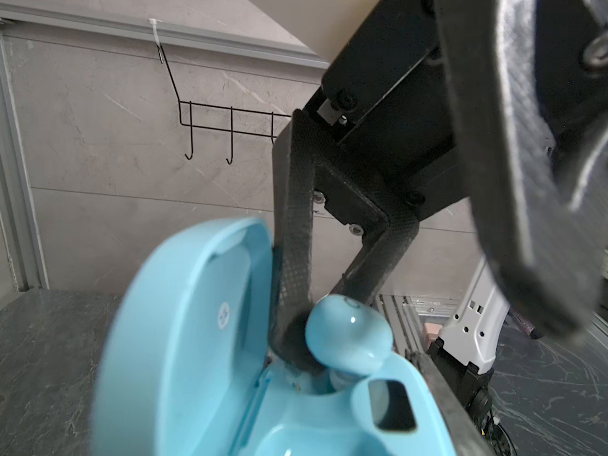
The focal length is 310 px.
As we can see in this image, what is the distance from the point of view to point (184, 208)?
68.2 cm

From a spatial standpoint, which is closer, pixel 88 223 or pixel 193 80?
pixel 193 80

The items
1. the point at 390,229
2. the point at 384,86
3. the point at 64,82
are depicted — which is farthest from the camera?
the point at 64,82

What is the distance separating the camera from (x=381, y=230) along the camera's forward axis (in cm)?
12.0

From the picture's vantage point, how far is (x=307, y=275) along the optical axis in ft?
0.290

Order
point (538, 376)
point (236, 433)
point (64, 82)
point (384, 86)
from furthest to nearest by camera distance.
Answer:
1. point (64, 82)
2. point (538, 376)
3. point (384, 86)
4. point (236, 433)

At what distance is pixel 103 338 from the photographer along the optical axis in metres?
0.600

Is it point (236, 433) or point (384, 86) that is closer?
point (236, 433)

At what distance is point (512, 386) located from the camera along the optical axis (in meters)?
0.535

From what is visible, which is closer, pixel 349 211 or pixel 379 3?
pixel 379 3

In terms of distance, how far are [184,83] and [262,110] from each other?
14.5 cm

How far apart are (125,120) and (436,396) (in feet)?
2.271

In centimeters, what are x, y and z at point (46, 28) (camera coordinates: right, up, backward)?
(-42.9, 31.6, -56.1)

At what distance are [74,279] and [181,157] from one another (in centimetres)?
36.4

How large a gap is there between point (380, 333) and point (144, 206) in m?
0.702

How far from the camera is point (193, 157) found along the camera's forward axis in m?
0.637

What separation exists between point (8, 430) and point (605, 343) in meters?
1.064

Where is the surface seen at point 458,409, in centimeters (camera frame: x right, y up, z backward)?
(3.5, -3.8, -6.9)

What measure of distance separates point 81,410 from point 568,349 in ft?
2.887

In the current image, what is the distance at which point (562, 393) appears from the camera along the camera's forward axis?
522 millimetres

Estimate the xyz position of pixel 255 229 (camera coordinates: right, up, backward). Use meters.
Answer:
(-0.010, 0.000, -0.071)

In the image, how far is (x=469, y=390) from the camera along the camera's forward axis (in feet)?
0.256

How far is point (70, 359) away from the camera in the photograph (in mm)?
560
